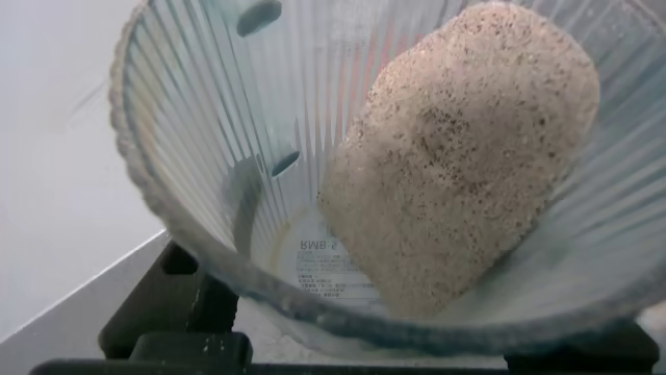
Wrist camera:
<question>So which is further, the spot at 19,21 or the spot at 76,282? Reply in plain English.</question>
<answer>The more distant is the spot at 76,282.</answer>
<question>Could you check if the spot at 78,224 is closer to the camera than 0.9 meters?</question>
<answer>yes</answer>
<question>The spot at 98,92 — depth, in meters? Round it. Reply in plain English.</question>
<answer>Roughly 0.35 meters from the viewpoint.</answer>
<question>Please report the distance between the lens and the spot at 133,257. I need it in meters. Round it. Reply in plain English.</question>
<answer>It's 0.60 meters away.</answer>
